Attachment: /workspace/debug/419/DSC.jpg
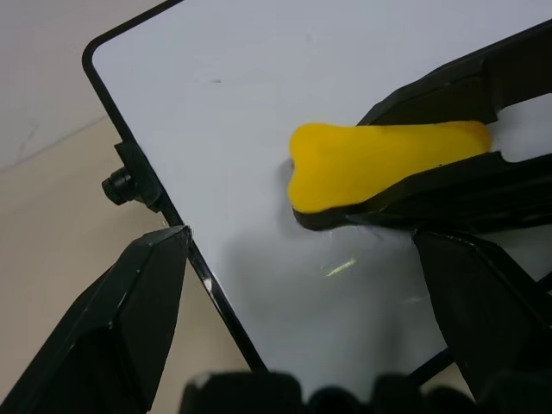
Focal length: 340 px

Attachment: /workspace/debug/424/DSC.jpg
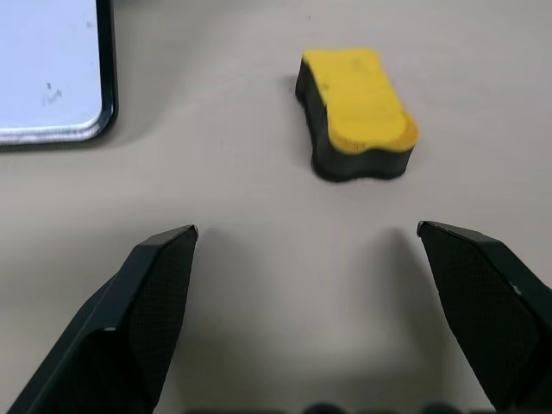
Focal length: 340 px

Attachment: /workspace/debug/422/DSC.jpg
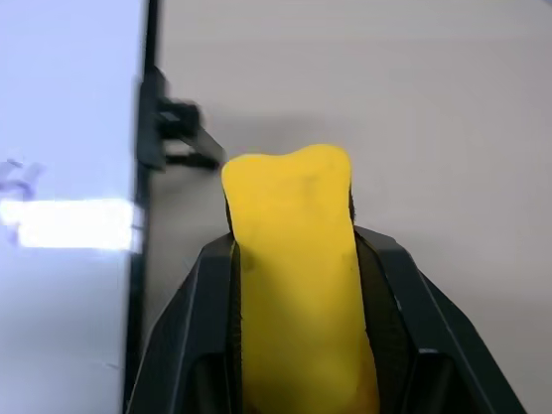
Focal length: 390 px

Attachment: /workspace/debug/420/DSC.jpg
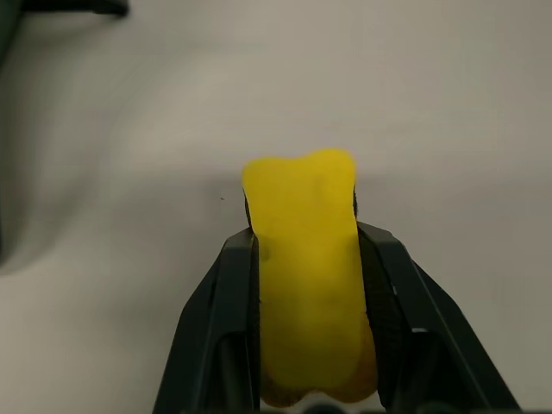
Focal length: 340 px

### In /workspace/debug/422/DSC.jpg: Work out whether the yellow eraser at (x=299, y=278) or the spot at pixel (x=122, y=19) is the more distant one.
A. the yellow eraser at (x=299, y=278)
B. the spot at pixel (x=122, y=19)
B.

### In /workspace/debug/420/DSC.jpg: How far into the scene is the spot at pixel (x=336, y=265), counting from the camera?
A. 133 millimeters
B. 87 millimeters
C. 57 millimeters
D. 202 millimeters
B.

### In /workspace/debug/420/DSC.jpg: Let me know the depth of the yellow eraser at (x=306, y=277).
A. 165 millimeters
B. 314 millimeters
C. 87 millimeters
C.

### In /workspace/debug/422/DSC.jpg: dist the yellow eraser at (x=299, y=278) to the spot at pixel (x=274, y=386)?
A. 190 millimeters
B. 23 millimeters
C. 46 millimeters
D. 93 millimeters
B.

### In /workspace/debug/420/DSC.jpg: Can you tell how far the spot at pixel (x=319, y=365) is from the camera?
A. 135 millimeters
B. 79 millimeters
B.

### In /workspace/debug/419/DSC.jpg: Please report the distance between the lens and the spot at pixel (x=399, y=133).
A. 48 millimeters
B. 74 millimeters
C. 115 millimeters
C.

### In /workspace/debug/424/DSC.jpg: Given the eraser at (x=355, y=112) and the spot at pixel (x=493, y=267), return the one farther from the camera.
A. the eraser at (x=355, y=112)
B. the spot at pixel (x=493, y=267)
A.

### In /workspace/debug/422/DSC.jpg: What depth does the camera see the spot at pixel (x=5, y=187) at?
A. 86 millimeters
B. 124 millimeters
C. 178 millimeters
B.

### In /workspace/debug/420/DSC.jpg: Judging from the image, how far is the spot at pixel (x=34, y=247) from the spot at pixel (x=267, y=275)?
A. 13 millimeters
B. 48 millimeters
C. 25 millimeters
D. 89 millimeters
D.

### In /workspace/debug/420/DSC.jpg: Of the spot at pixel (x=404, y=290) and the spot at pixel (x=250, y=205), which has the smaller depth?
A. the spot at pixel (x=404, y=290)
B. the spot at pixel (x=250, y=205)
A.

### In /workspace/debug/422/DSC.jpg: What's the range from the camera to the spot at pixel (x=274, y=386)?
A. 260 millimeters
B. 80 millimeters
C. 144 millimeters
B.

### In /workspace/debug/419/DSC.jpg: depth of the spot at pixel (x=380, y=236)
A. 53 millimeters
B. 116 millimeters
B.

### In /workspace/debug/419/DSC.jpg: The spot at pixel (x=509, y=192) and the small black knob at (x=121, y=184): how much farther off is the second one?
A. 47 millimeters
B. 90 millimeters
A.

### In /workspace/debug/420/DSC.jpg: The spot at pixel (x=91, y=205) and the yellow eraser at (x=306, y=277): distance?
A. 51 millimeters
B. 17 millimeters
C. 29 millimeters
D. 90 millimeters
D.

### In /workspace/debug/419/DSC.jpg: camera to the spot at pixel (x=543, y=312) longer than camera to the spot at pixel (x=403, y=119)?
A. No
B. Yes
A.

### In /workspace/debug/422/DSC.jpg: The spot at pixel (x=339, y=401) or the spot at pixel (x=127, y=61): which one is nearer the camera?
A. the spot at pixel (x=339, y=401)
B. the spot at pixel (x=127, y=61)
A.

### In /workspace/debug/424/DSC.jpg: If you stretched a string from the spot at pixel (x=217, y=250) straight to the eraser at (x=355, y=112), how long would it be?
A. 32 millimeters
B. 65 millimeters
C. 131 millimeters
B.

